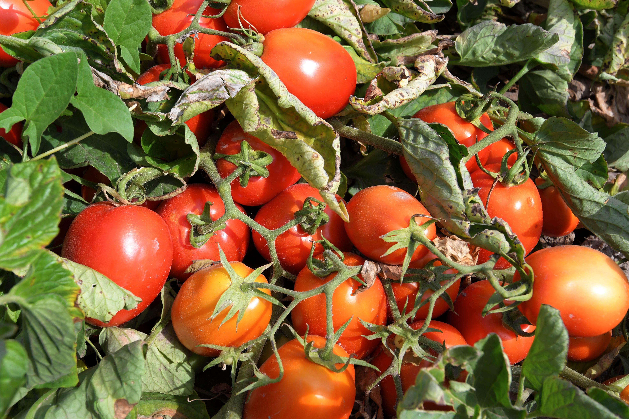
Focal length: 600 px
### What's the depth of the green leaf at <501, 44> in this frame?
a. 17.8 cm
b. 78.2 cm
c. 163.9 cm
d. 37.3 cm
d. 37.3 cm

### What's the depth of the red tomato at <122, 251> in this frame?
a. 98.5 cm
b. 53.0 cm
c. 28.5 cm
c. 28.5 cm

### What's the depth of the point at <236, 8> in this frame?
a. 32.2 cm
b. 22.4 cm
a. 32.2 cm

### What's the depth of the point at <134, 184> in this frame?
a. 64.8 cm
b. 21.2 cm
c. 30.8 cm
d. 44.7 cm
c. 30.8 cm

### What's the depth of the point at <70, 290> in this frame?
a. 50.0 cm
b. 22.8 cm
b. 22.8 cm

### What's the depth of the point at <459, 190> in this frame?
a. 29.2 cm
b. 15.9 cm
a. 29.2 cm

